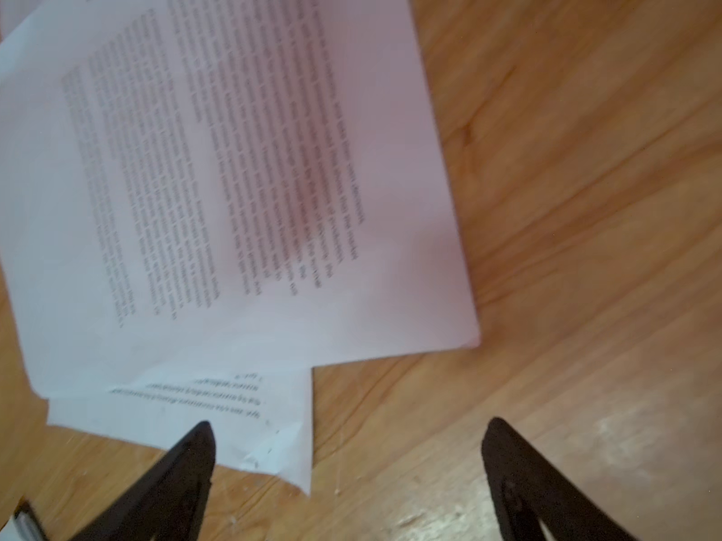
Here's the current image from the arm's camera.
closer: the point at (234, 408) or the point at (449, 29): The point at (449, 29)
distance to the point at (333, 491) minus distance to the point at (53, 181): -3.8 cm
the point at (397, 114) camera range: 11.8 cm
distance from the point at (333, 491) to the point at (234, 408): 6.3 cm
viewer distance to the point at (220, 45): 13.8 cm
